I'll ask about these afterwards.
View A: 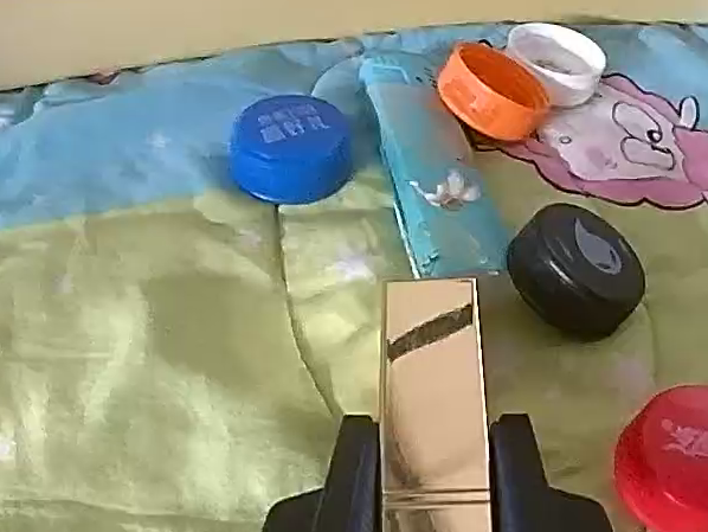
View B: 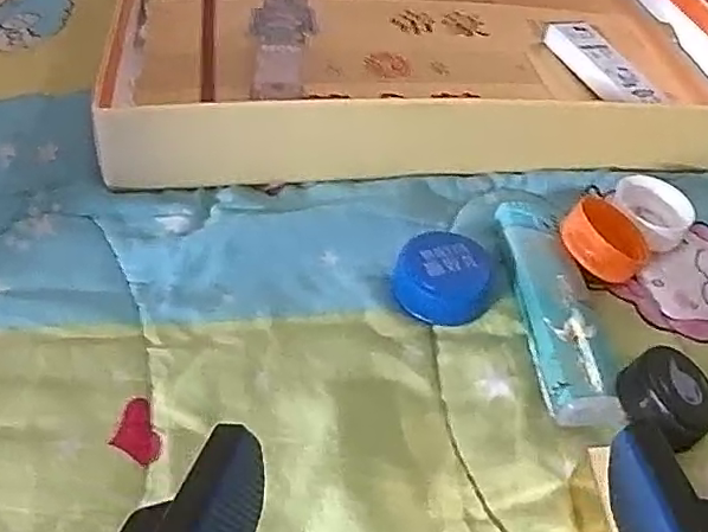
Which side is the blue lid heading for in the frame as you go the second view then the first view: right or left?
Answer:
left
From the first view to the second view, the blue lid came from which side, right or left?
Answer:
left
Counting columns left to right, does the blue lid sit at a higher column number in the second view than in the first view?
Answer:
yes
